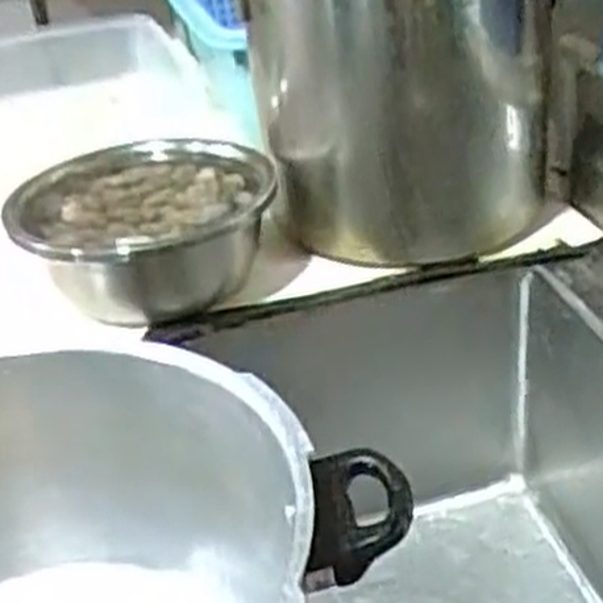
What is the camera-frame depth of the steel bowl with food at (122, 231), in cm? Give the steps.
Edges: (8, 235), (274, 166)
Physical span parallel to the image plane ≈ 25.2 cm
Apparent span = √((274 - 8)² + (235 - 166)²) = 275 px
Focal length ≈ 1000 px
Depth = focal length × physical span / apparent span = 1000 × 25.2 / 275 = 91.6 cm
